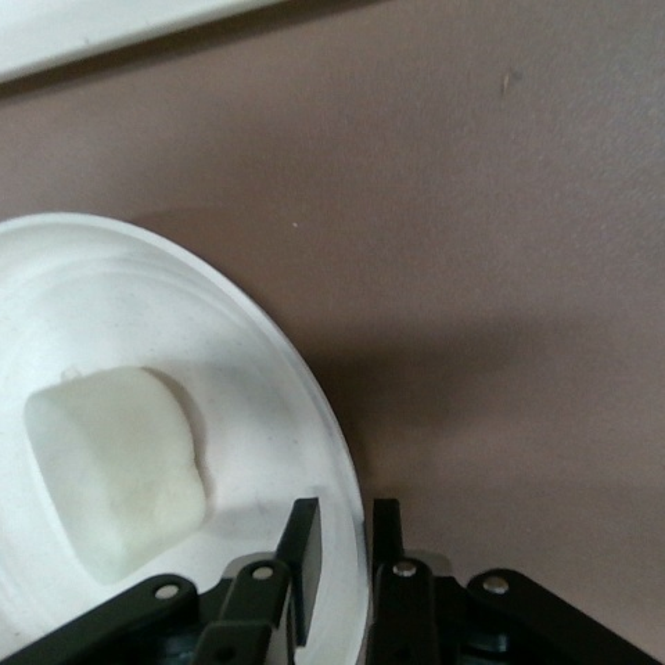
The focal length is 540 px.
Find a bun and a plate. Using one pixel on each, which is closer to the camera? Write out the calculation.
Bun: at (115, 468), depth ≈ 15.9 cm
Plate: at (17, 299), depth ≈ 18.4 cm
Comparison: 15.9 < 18.4
Answer: bun
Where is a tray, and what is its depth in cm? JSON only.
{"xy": [32, 42], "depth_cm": 17.8}
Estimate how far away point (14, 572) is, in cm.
21.4
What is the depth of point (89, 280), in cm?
17.6
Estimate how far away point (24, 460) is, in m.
0.206
